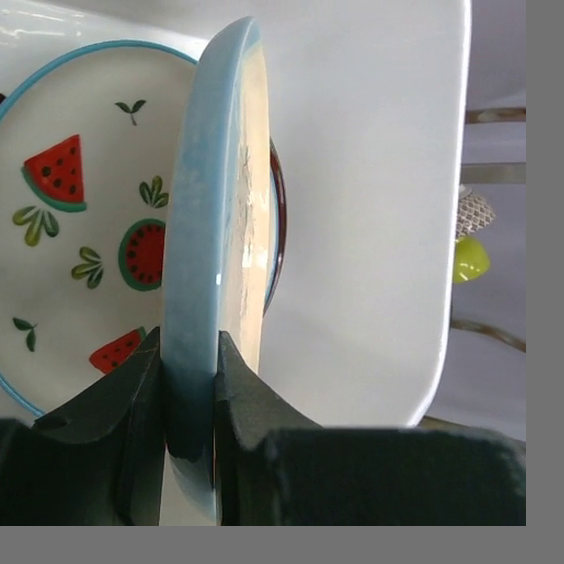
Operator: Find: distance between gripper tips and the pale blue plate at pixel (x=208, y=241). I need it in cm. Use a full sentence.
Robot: The straight-line distance between the gripper tips and the pale blue plate at pixel (x=208, y=241) is 5.8 cm.
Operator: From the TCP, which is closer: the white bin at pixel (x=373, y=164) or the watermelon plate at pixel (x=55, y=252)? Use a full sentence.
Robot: Of the white bin at pixel (x=373, y=164) and the watermelon plate at pixel (x=55, y=252), the manipulator's fingertips sit nearer to the watermelon plate.
